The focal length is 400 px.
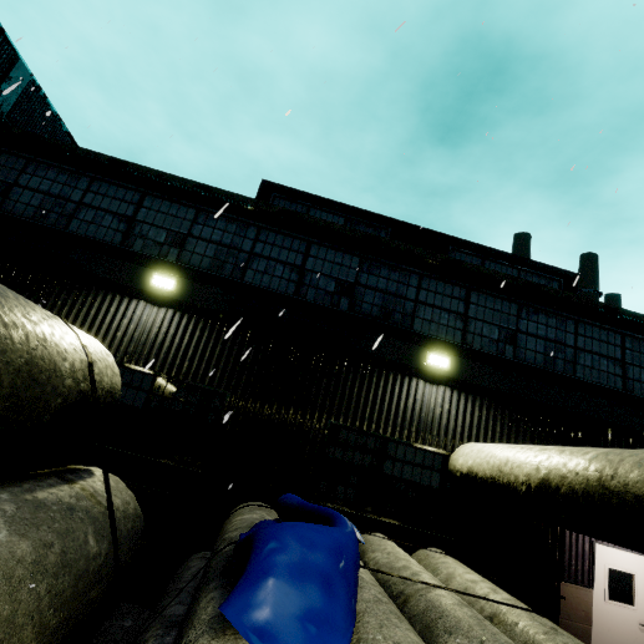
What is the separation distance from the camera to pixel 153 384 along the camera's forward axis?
783 centimetres

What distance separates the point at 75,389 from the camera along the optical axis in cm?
456

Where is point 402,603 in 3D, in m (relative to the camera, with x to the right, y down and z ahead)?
(0.91, 3.17, 4.69)

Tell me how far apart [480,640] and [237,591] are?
2.37 metres

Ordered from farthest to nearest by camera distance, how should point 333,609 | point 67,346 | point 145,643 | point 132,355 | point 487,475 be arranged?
point 132,355 → point 487,475 → point 67,346 → point 145,643 → point 333,609

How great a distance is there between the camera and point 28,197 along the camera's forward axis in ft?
27.7

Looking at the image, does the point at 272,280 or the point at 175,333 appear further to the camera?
the point at 272,280

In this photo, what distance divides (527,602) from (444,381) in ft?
13.7

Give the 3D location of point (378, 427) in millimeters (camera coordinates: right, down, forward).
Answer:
(1113, 2085, 8093)

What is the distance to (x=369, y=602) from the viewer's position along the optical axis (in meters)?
3.68

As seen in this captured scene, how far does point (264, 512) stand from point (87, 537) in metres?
2.94

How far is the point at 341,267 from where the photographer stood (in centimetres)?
906

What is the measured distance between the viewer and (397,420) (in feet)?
26.9

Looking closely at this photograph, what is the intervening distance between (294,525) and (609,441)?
8387mm

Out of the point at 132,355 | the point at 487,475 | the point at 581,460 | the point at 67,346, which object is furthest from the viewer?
the point at 132,355

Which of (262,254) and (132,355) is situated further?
(262,254)

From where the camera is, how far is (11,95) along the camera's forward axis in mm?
16517

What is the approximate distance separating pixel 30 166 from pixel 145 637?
9.29 m

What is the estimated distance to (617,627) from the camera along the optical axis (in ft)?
31.9

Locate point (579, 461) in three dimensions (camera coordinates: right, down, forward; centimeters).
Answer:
(315, 169, 500)

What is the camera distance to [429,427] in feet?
27.0

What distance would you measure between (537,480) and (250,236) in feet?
22.9

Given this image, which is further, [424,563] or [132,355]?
[132,355]
